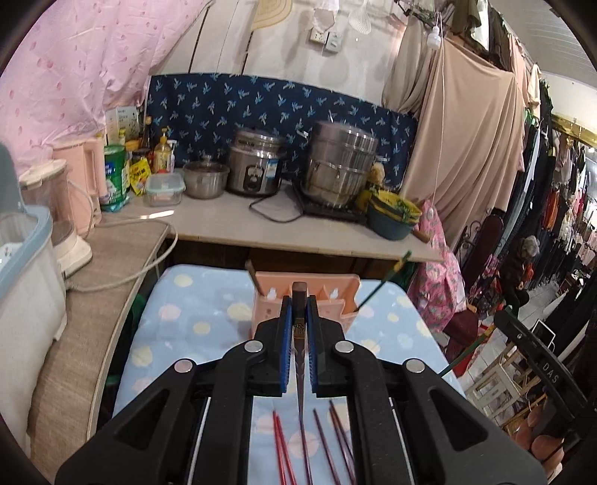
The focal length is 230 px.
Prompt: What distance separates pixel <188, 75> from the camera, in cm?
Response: Depth: 78.4 cm.

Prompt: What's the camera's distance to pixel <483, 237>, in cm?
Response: About 115.8 cm.

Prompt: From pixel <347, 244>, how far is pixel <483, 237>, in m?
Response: My estimate is 1.127 m.

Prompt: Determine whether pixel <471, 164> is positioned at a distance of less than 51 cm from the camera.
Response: No.

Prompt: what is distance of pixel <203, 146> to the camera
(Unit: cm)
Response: 103.2 cm.

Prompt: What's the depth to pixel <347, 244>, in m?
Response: Maybe 0.766 m.

